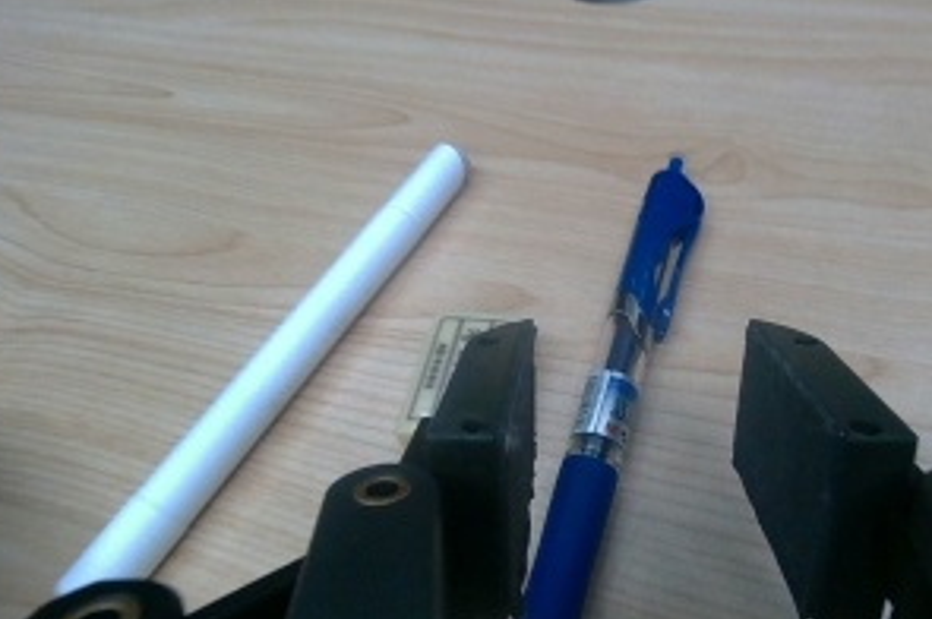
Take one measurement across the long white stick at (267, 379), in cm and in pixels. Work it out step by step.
Real size ≈ 1.1 cm
Opposite edges: (250, 364), (288, 397)
Size in the image = √((288 − 250)² + (397 − 364)²) = 50 px
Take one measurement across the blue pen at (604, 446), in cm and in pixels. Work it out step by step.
Real size ≈ 1.1 cm
Opposite edges: (569, 436), (624, 452)
Size in the image = √((624 − 569)² + (452 − 436)²) = 57 px
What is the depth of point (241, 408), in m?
0.15
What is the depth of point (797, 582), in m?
0.08
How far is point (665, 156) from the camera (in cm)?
20.1
